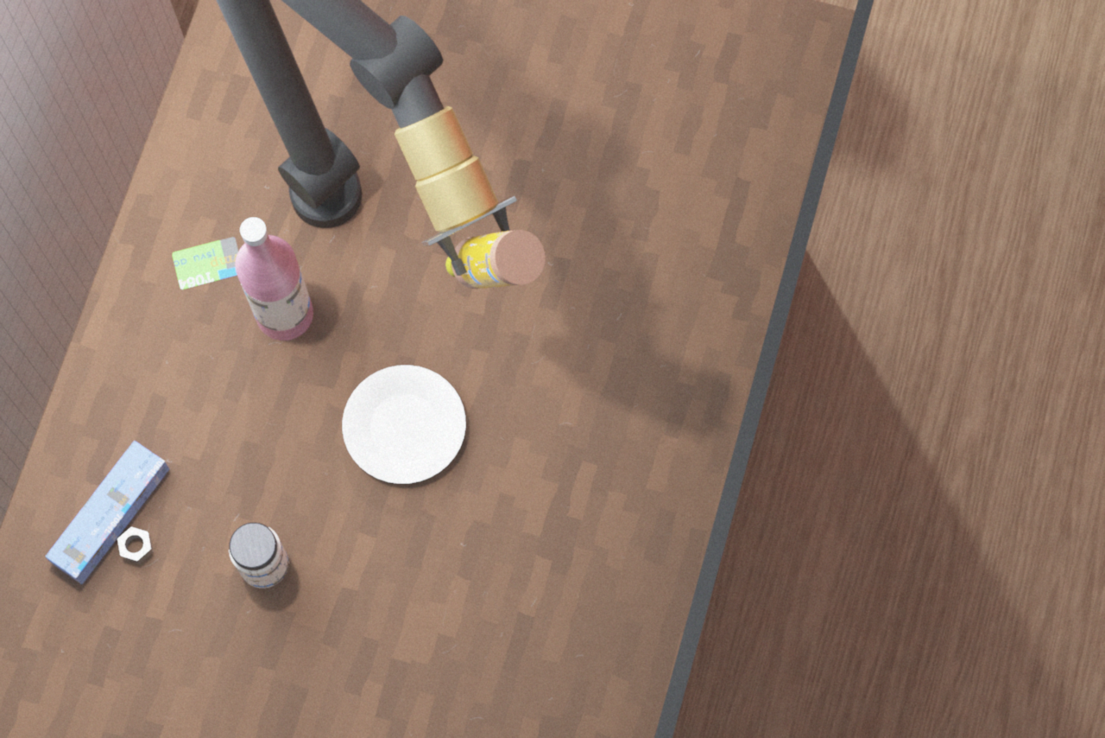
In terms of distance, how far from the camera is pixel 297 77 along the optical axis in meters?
2.673

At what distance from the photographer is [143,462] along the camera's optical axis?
2825 mm

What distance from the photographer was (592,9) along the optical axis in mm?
3060

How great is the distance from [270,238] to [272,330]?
200 mm

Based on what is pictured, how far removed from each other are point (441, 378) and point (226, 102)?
0.503 metres

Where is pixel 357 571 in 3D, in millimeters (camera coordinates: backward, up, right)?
(-2817, -258, -248)

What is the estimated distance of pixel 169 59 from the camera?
380.1 centimetres

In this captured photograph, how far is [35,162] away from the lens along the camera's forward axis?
3.296 m

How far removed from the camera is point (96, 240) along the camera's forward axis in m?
3.674

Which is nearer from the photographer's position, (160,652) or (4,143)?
(160,652)

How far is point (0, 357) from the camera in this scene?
337.2 cm

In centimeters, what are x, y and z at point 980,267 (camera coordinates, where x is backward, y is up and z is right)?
(-392.2, 18.0, 75.9)

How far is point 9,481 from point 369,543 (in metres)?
0.981

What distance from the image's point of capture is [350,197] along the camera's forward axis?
293.9 centimetres

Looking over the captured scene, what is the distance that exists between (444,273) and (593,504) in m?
0.373

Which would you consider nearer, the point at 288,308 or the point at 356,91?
the point at 288,308

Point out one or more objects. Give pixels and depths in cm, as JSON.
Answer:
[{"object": "box", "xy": [107, 512], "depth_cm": 280.5}, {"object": "bottle", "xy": [273, 283], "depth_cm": 272.8}]
